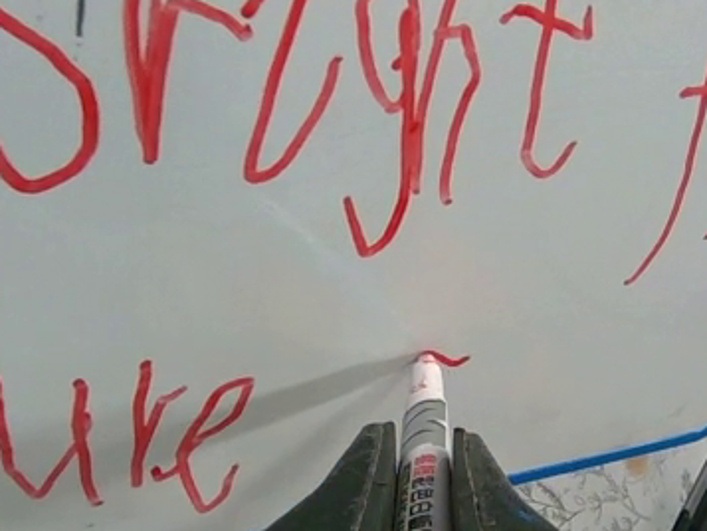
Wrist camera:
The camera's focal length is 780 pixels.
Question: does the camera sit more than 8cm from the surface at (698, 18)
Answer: yes

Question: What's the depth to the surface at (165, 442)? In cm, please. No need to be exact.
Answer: I'd say 19cm.

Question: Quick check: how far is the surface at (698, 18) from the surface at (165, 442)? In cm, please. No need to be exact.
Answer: Just about 17cm.

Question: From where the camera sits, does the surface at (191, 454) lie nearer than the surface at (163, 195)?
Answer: no

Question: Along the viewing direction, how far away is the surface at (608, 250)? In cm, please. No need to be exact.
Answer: 22cm, roughly.

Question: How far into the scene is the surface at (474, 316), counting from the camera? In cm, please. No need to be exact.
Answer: Depth: 21cm.

